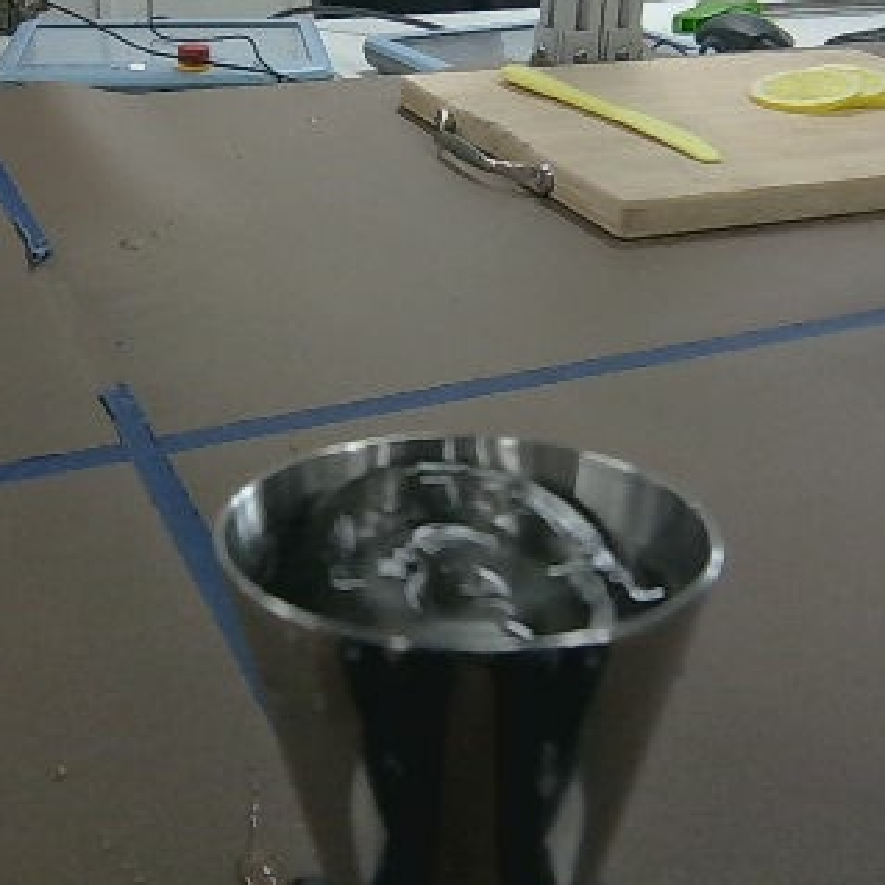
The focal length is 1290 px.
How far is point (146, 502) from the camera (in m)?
0.348
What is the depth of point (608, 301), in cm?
48.6
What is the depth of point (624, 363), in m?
0.437
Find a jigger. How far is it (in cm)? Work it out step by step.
Pixel: (457, 763)
Edge pixels: (260, 674), (674, 674)
Apparent size = 674 - 260 = 414 px
Real size ≈ 5.1 cm
Depth = focal length × real size / apparent size = 1290 × 5.1 / 414 = 15.9 cm
